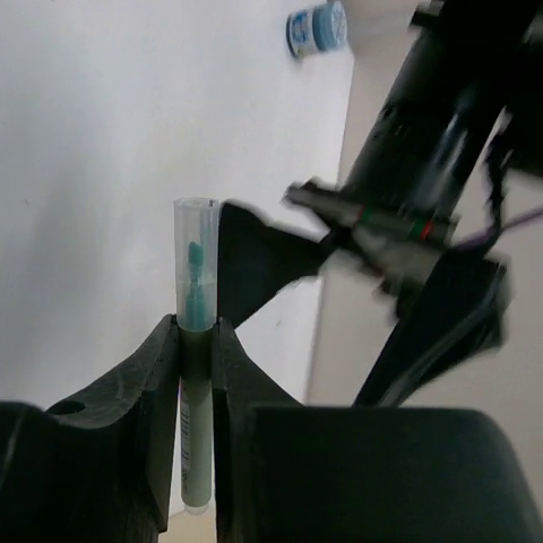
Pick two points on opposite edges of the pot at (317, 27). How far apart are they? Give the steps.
Physical span: about 9.0 cm
Opposite edges: (286, 37), (346, 22)
Span in the image = sqrt((346 - 286)^2 + (37 - 22)^2) = 62 px
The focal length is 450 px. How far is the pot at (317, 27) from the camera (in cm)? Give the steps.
Distance from the camera = focal length * physical span / span in the image = 450 * 9.0 / 62 = 65.3 cm
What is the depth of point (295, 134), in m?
0.70
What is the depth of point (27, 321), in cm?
34.0
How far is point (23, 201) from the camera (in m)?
0.33
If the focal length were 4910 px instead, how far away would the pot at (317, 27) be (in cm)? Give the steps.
Distance from the camera = focal length * physical span / span in the image = 4910 * 9.0 / 62 = 712.7 cm
